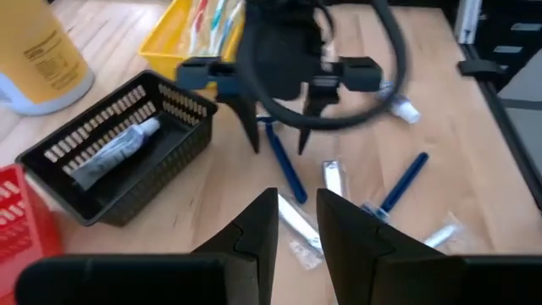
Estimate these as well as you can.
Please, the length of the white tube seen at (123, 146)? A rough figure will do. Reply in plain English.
In the real world, the longest dimension of the white tube seen at (123, 146) is about 100 millimeters.
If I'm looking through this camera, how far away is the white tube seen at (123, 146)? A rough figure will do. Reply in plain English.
The camera is separated from the white tube seen at (123, 146) by 282 millimeters.
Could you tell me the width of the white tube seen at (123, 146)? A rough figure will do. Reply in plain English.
Edge to edge, the white tube seen at (123, 146) spans 22 millimeters.
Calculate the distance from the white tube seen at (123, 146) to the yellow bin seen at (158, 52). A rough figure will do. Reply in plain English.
The Euclidean distance from the white tube seen at (123, 146) to the yellow bin seen at (158, 52) measures 147 millimeters.
